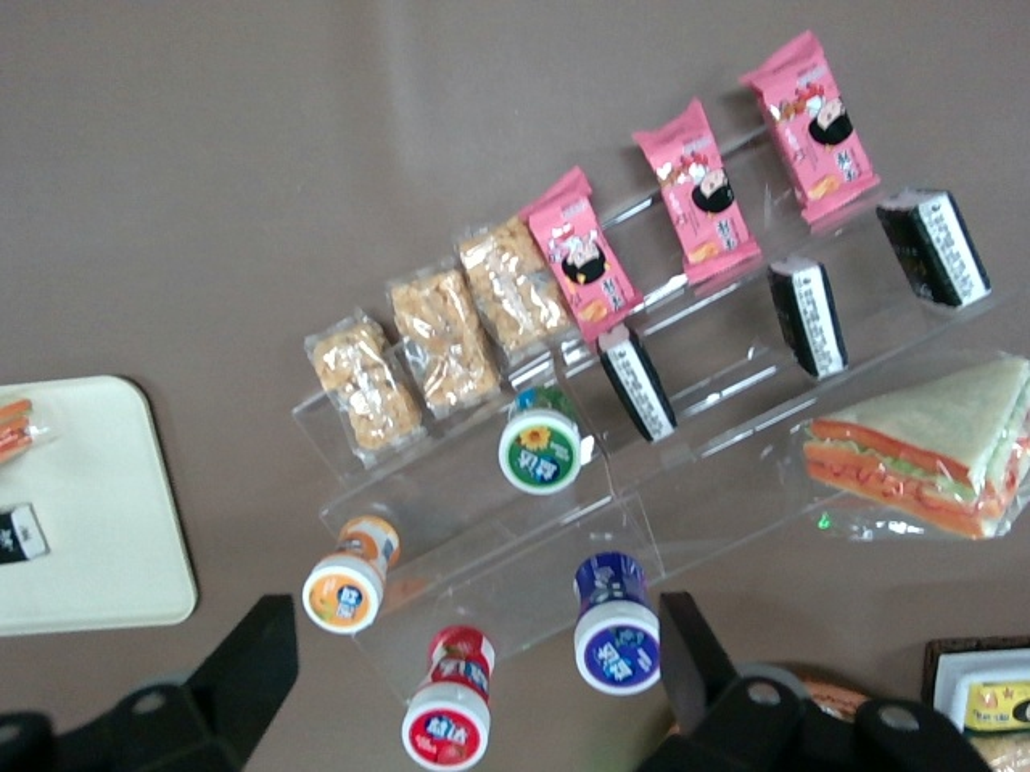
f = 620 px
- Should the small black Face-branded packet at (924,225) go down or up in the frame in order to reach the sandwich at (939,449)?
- Down.
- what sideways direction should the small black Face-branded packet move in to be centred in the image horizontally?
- Left.
